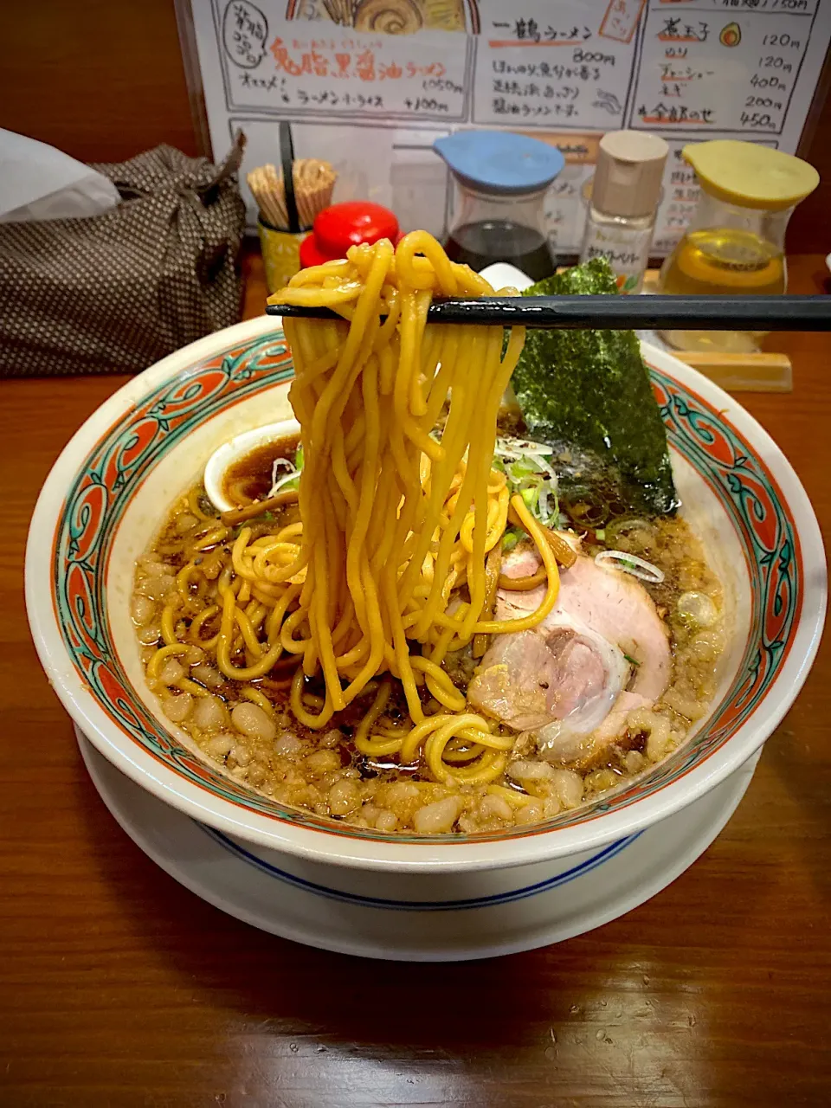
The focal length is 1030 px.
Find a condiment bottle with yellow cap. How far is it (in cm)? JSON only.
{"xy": [735, 232], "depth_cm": 58.7}
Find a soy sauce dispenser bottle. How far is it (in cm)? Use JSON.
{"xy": [499, 200], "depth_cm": 57.2}
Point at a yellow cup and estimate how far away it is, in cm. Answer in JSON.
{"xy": [280, 254], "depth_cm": 60.2}
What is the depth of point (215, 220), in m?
0.584
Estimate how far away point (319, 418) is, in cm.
37.2
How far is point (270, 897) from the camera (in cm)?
37.4
